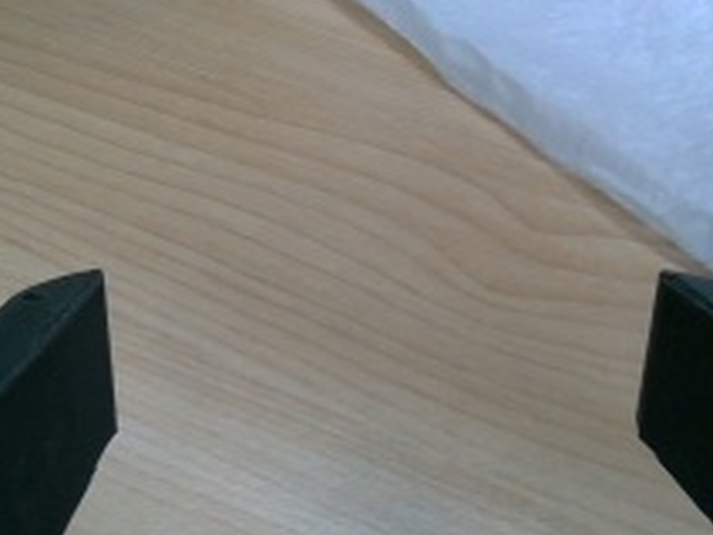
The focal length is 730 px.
Q: the bag located at (677, 55) or the surface at (553, 348) nearer to camera
A: The surface at (553, 348)
Q: the surface at (664, 445) or the surface at (5, 102) nearer to camera
A: The surface at (664, 445)
Q: the surface at (654, 466) or the surface at (136, 284) nearer to camera
A: The surface at (654, 466)
